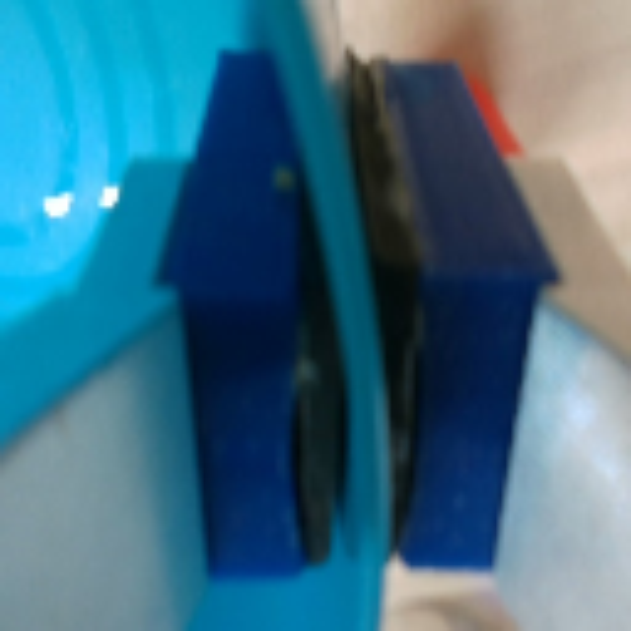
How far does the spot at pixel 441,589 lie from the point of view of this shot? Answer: 0.382 m.
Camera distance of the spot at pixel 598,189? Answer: Somewhere near 0.269 m.
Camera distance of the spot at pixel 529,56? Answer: 0.241 m.
